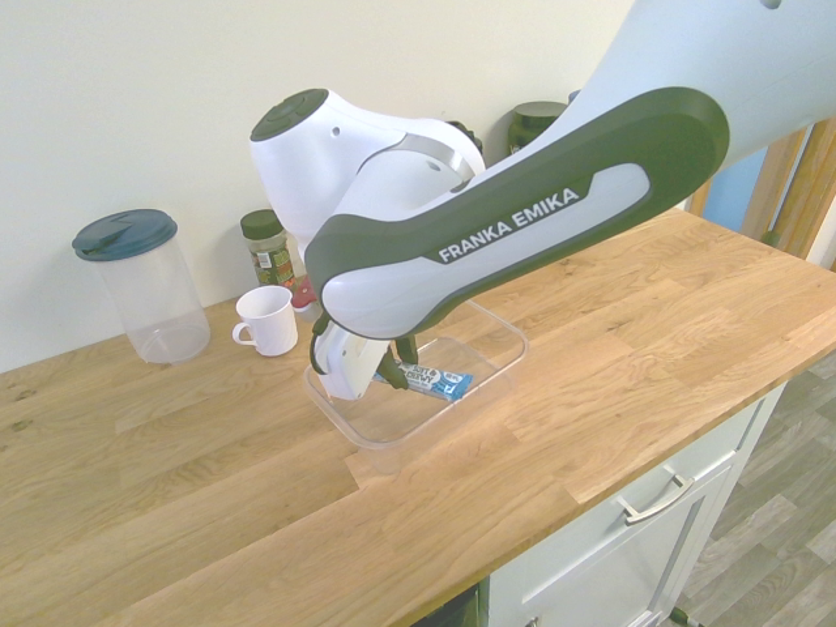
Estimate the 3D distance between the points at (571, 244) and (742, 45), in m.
0.110
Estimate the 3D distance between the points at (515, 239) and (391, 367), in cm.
32.2
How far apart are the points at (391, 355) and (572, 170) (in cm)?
35.9
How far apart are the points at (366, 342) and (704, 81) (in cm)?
35.2
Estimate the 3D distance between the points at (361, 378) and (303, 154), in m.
0.222
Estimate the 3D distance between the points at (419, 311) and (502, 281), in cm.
5.6
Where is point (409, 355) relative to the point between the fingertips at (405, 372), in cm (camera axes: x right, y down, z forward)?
0.5, -2.2, -1.1
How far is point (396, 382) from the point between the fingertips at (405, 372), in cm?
2.6
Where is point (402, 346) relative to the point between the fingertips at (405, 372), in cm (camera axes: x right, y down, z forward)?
-0.3, -3.4, -2.2
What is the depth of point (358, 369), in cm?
49.2
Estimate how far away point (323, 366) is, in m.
0.464
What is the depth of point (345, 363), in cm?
46.9
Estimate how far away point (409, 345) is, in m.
0.605
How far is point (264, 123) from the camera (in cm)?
38.0
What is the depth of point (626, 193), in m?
0.247
